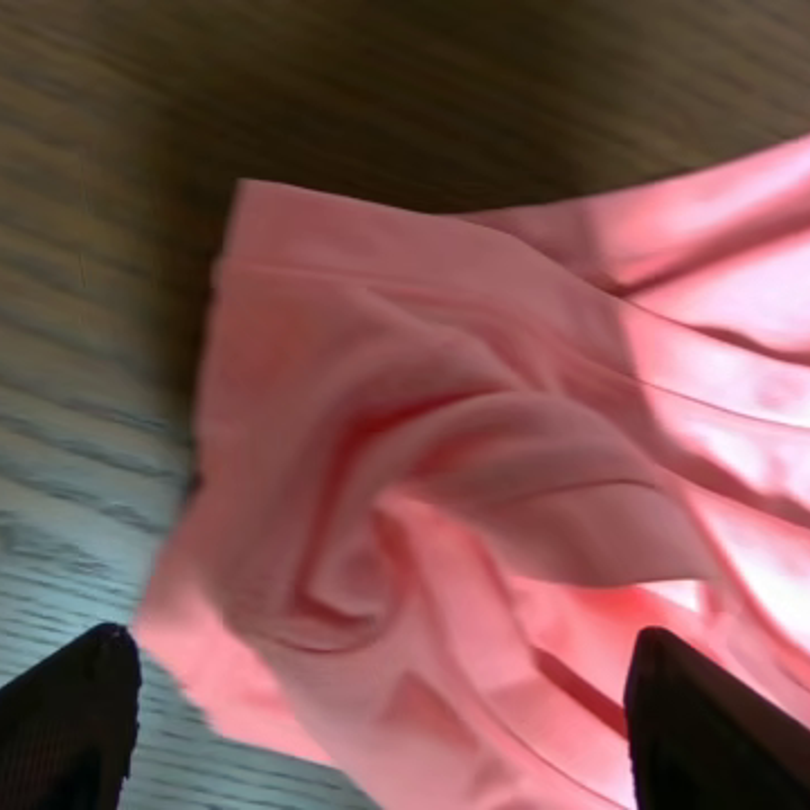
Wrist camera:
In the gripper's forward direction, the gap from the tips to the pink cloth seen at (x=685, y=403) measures four inches.
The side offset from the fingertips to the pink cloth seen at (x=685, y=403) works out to three inches to the right.
